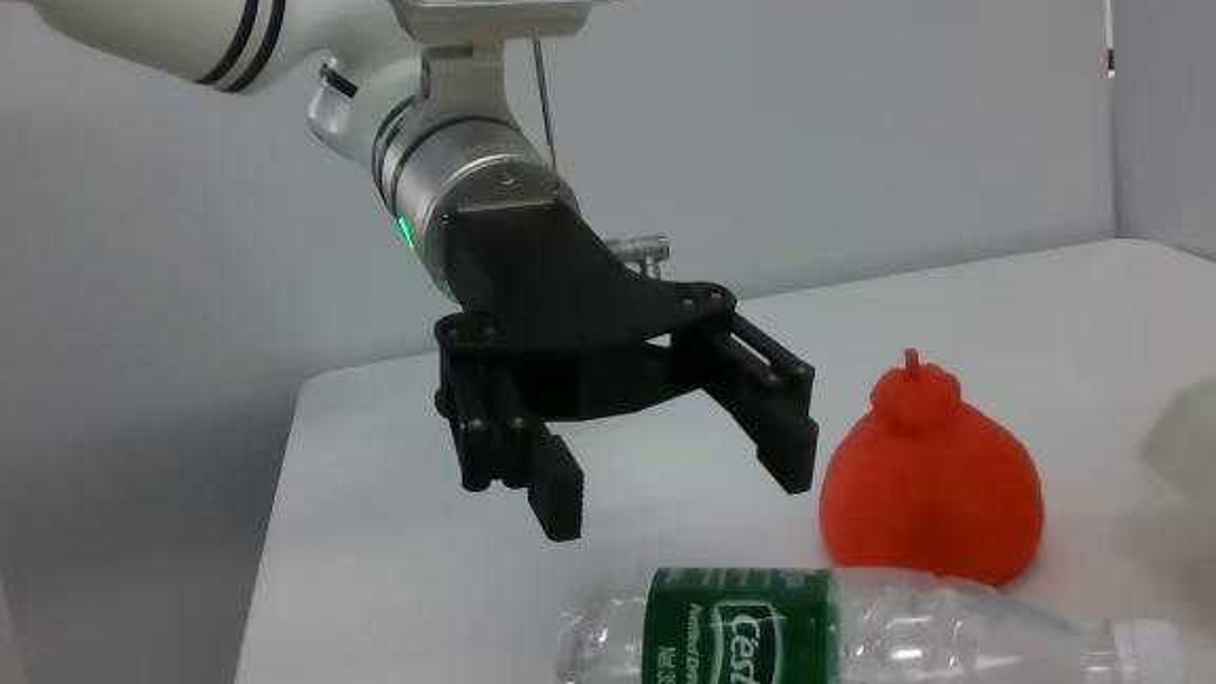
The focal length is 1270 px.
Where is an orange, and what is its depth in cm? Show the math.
Location: (936, 478)
Edges: (834, 452), (1039, 478)
Size in the image = √((1039 - 834)² + (478 - 452)²) = 207 px
True size ≈ 7.5 cm
Distance = focal length × true size / size in the image = 1270 × 7.5 / 207 = 46.0 cm
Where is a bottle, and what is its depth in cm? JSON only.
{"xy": [870, 647], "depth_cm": 35.5}
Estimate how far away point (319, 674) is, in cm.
47.8
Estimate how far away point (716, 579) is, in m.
0.376
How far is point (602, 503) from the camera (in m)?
0.591
